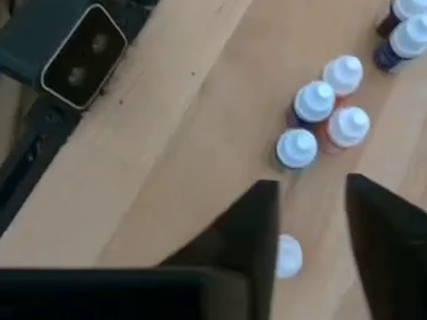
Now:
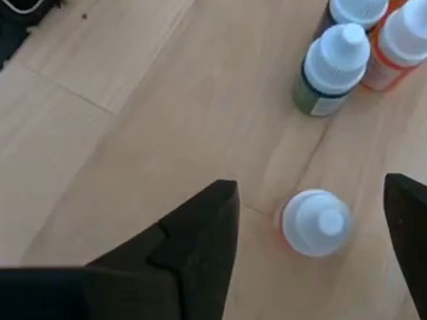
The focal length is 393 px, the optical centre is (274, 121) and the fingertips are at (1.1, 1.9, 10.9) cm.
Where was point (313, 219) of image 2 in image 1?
[280, 260]
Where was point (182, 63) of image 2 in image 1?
[192, 135]
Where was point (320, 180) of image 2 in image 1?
[289, 221]
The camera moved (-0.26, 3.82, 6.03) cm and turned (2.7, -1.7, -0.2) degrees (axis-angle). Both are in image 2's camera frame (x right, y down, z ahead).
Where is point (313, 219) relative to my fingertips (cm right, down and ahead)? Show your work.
Same point in image 1: (280, 260)
Lens distortion: small
With the camera's turn undone = (280, 260) rotated by (-2.7, 1.7, 0.2) degrees = (291, 281)
Disparity in y = 281 - 219 = 62 px
Pixels from centre = 281 - 121 = 160 px
Depth = (focal length × move down - pixels from centre × move ahead) / disparity = (393 × 3.82 - 160 × 6.03) / 62 = (1501.26 - 964.8) / 62 = 536.46 / 62 = 8.7 cm
Right of the camera = (x - centre x) × depth / focal length = (313 - 274) × 8.7 / 393 = 0.9 cm
Down from the camera = (y - centre y) × depth / focal length = (219 - 121) × 8.7 / 393 = 2.2 cm
Offset = (right, down, depth) - fingertips = (0.9, 2.2, 8.7) - (1.1, 1.9, 10.9) = (-0.2, 0.3, -2.2) cm
Would the fingertips close on that exact spot? yes
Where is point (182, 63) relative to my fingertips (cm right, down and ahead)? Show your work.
Same point in image 1: (192, 135)
Lens distortion: small
With the camera's turn undone = (192, 135) rotated by (-2.7, 1.7, 0.2) degrees = (204, 153)
Disparity in y = 153 - 63 = 90 px
Pixels from centre = 153 - 121 = 32 px
Depth = (focal length × move down - pixels from centre × move ahead) / disparity = (393 × 3.82 - 32 × 6.03) / 90 = (1501.26 - 192.96) / 90 = 1308.3 / 90 = 14.5 cm
Right of the camera = (x - centre x) × depth / focal length = (182 - 274) × 14.5 / 393 = -3.4 cm
Down from the camera = (y - centre y) × depth / focal length = (63 - 121) × 14.5 / 393 = -2.1 cm
Offset = (right, down, depth) - fingertips = (-3.4, -2.1, 14.5) - (1.1, 1.9, 10.9) = (-4.5, -4.0, 3.6) cm
Would the fingertips close on that exact spot? no
